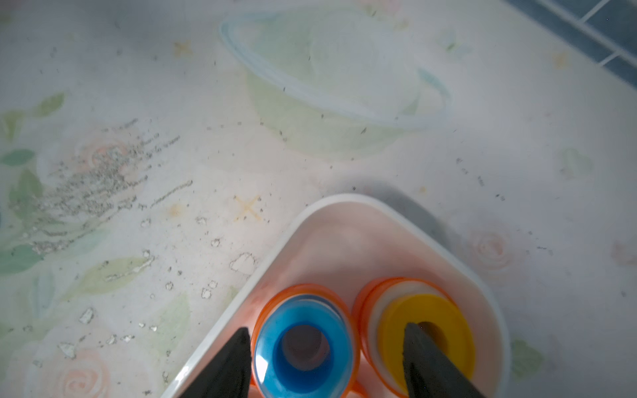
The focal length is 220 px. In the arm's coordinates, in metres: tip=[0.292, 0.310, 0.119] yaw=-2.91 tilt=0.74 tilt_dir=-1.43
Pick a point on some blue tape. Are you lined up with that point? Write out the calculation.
Blue tape: at (299, 310)
Spot straight below the gripper: (316, 314)
Offset right in the picture: about -0.011 m
Offset up in the picture: about 0.002 m
Picture right, in the arm's axes = (cos(yaw), sin(yaw)) = (cos(-2.91), sin(-2.91)) = (-0.973, -0.230)
Picture up, in the arm's axes = (-sin(yaw), cos(yaw)) = (0.230, -0.973)
Move = offset right * picture right + offset up * picture up = -0.011 * (-0.973, -0.230) + 0.002 * (0.230, -0.973) = (0.011, 0.001) m
Target = tip + move = (0.292, 0.310) + (0.011, 0.001) = (0.303, 0.311) m
Distance to move = sqrt(0.011^2 + 0.001^2) = 0.011 m
Lined up (within 0.02 m)? 0.011 < 0.02, so yes
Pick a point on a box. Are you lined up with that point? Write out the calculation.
Box: at (344, 203)
Spot straight below the gripper: (316, 314)
Offset right in the picture: about 0.018 m
Offset up in the picture: about 0.068 m
Picture right, in the arm's axes = (cos(yaw), sin(yaw)) = (cos(-2.91), sin(-2.91)) = (-0.973, -0.230)
Picture up, in the arm's axes = (-sin(yaw), cos(yaw)) = (0.230, -0.973)
Move = offset right * picture right + offset up * picture up = 0.018 * (-0.973, -0.230) + 0.068 * (0.230, -0.973) = (-0.002, -0.070) m
Target = tip + move = (0.292, 0.310) + (-0.002, -0.070) = (0.290, 0.240) m
Distance to move = sqrt((-0.002)^2 + (-0.070)^2) = 0.070 m
Lined up (within 0.02 m)? 0.070 >= 0.02, so no
